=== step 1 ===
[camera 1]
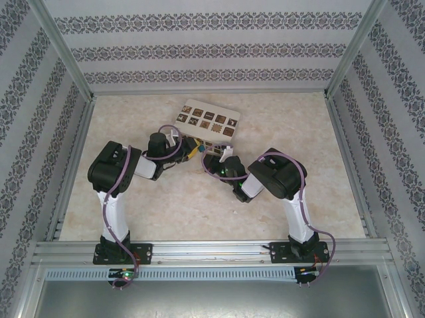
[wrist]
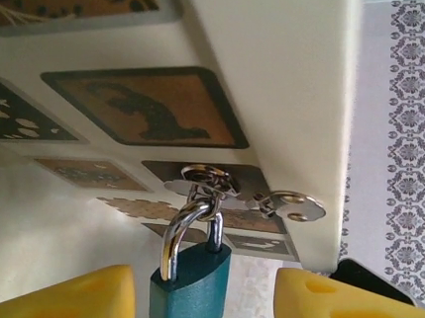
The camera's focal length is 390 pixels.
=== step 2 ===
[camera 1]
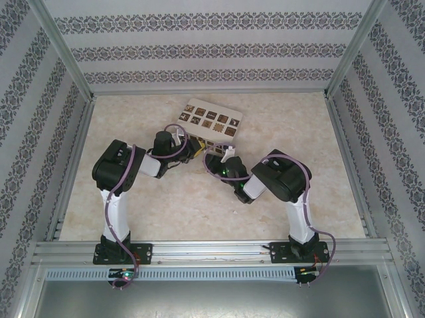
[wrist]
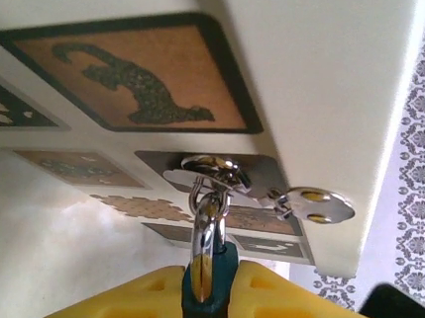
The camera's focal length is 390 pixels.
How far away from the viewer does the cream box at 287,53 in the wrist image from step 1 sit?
4.5 cm
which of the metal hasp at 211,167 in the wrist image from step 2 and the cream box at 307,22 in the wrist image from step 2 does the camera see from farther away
the metal hasp
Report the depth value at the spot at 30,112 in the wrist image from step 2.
7.0 cm
